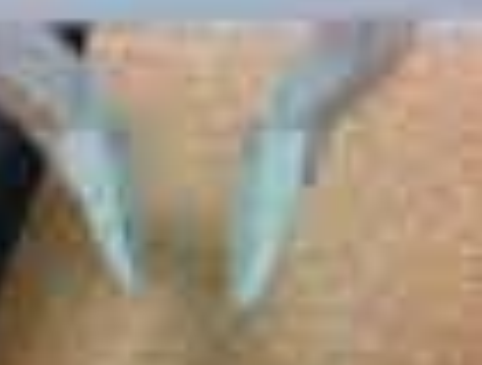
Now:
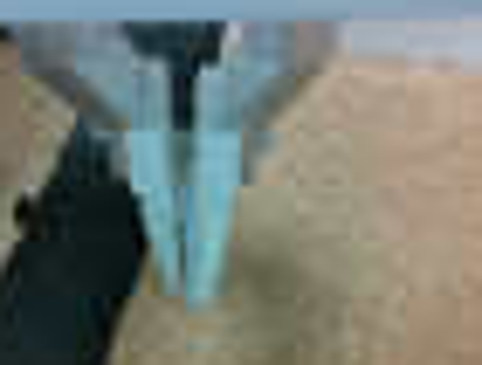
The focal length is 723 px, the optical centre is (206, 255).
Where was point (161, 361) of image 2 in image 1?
[47, 343]
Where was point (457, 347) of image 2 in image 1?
[324, 310]
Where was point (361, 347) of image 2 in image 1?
[235, 317]
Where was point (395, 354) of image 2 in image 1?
[266, 321]
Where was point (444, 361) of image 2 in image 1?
[310, 324]
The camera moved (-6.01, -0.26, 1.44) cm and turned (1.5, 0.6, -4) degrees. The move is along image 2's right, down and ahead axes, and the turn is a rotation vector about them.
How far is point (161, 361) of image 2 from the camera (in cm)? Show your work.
In image 1: (47, 343)
Lens distortion: small
Without the rotation = (47, 343) rotated by (-1.5, -0.6, 4) degrees = (32, 351)
Disparity in x = 32 - 161 = -129 px
Pixels from centre = 32 - 206 = -174 px
Depth = (focal length * move right - pixels from centre * move ahead) / disparity = (723 * (-6.01) - (-174) * 1.44) / (-129) = (-4345.23 - (-250.56)) / (-129) = -4094.67 / (-129) = 31.7 cm
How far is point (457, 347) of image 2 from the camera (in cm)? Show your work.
In image 1: (324, 310)
Lens distortion: small
Without the rotation = (324, 310) rotated by (-1.5, -0.6, 4) degrees = (312, 337)
Disparity in x = 312 - 457 = -145 px
Pixels from centre = 312 - 206 = 106 px
Depth = (focal length * move right - pixels from centre * move ahead) / disparity = (723 * (-6.01) - 106 * 1.44) / (-145) = (-4345.23 - 152.64) / (-145) = -4497.87 / (-145) = 31.0 cm
